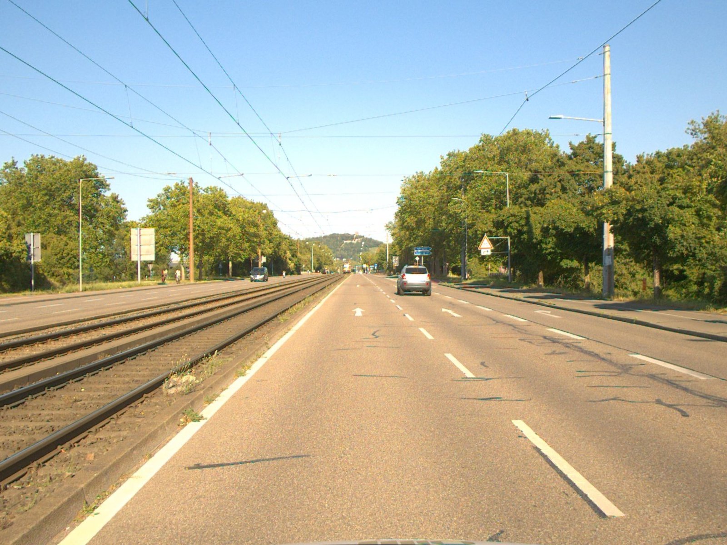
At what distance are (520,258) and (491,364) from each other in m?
46.7

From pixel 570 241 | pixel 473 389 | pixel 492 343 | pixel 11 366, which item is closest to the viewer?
pixel 473 389

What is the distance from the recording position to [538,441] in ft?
21.6

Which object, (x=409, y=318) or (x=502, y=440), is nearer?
(x=502, y=440)

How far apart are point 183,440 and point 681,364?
28.4 ft

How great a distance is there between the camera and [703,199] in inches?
1120

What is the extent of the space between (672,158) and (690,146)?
133 ft

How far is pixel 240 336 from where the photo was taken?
17.1m

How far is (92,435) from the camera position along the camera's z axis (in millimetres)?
7290

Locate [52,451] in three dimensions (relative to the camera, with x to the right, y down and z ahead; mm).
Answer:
(-2744, 1500, 6528)

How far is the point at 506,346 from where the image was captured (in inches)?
575

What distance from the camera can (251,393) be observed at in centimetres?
896

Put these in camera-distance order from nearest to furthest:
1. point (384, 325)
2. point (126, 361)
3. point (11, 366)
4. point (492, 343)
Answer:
point (11, 366), point (126, 361), point (492, 343), point (384, 325)

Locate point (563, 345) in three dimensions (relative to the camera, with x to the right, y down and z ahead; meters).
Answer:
(4.03, 1.41, 14.71)

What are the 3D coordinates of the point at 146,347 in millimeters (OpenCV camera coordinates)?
(-4332, 1429, 14798)

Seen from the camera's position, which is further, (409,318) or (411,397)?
(409,318)

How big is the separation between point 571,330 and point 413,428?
12.5 metres

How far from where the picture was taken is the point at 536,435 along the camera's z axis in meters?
6.89

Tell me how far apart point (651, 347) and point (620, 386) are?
17.8 ft

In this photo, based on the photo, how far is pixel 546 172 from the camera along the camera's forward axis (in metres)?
71.3

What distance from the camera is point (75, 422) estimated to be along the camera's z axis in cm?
803

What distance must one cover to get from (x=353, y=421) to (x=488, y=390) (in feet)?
8.47

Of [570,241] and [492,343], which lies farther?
[570,241]
